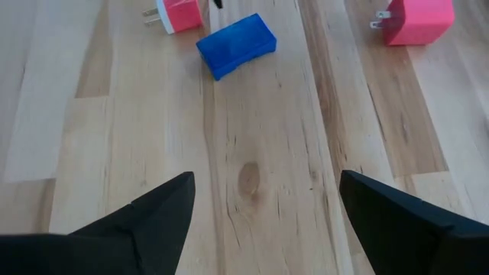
Prompt: To grasp the small blue block at (245,40), what opening width is needed, in cm?
Response: 3.4 cm

Prompt: Depth to the red plug block at (416,20), please. Report lengths in cm.
Response: 19.5 cm

Prompt: How far into the scene is the small blue block at (245,40), counting from the camera, in cm?
Response: 21.2 cm

Prompt: How far are the small blue block at (245,40) and the red plug block at (416,20) from each other, in cm?
Response: 13.8 cm

Prompt: The small blue block at (245,40), length end to end, in cm?
Response: 6.1 cm

